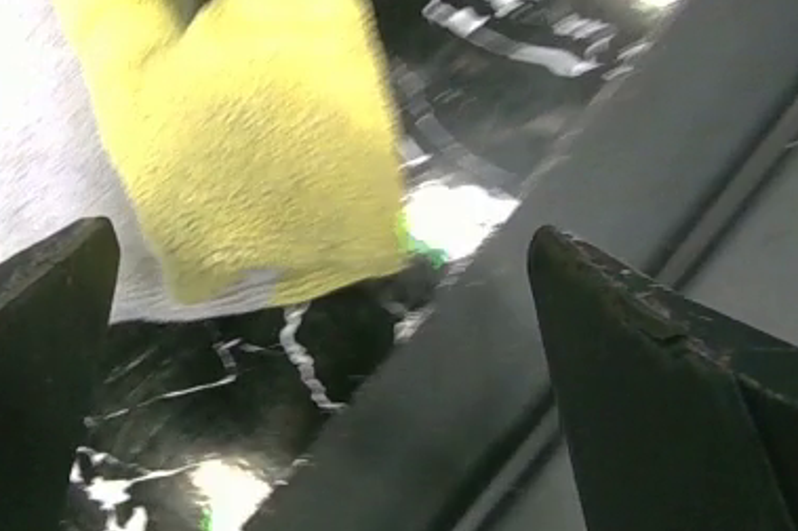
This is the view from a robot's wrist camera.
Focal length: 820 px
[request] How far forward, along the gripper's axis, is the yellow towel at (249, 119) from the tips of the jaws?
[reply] 1.0 inches
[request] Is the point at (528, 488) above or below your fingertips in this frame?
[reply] Below
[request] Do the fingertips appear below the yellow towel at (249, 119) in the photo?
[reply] Yes
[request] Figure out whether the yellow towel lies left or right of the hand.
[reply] Left
